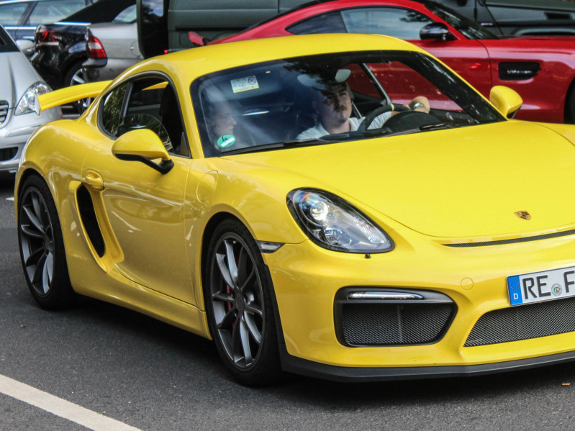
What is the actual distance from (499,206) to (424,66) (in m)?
1.58

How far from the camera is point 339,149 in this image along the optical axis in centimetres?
494

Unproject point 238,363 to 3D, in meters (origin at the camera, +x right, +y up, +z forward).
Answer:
(-0.19, -0.57, 4.70)

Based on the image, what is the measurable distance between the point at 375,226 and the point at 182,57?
1.72 m

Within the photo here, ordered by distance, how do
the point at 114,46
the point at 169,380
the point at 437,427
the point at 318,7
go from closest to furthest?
the point at 437,427, the point at 169,380, the point at 318,7, the point at 114,46

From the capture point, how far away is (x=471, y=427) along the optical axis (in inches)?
159

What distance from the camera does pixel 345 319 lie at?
4223 millimetres

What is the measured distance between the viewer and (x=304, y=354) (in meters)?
4.32

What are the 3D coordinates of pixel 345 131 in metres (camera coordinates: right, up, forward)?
(0.25, 0.36, 5.24)

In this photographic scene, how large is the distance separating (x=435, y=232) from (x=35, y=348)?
2.20 meters

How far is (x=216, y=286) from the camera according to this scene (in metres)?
4.79

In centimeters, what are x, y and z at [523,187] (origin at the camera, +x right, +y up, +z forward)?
(88, 10, 454)

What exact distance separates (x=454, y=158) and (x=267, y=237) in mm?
887

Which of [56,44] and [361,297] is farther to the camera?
[56,44]

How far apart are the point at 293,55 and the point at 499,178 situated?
131cm

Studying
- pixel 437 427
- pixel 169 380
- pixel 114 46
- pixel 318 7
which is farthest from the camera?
pixel 114 46

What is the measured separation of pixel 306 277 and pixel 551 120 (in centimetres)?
687

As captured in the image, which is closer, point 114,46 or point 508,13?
point 508,13

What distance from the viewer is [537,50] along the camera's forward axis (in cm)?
1065

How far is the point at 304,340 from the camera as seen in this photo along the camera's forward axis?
4295 mm

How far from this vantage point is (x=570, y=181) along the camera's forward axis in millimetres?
4633

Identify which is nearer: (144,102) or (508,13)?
(144,102)

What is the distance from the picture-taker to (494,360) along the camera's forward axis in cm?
417
